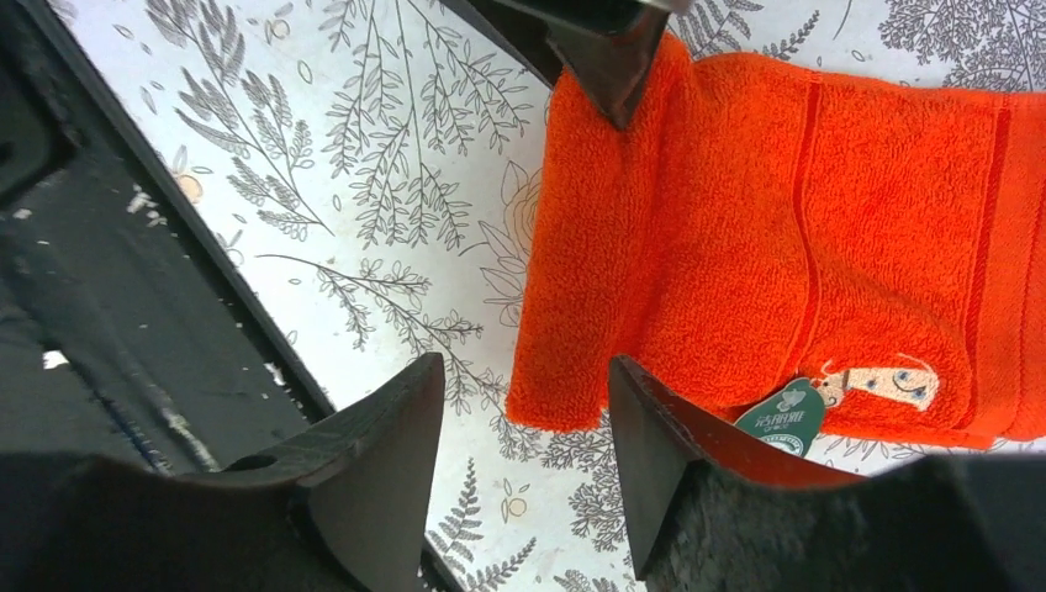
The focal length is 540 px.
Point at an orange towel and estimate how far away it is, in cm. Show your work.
Position in the image: (786, 234)
Edges: (777, 388), (790, 65)
Span in the image = sqrt((790 - 777)^2 + (388 - 65)^2) = 323 px
Physical span ≈ 11.6 cm
Distance from the camera = focal length * physical span / span in the image = 540 * 11.6 / 323 = 19.4 cm
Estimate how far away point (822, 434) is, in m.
0.210
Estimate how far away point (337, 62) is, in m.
0.190
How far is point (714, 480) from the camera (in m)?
0.065
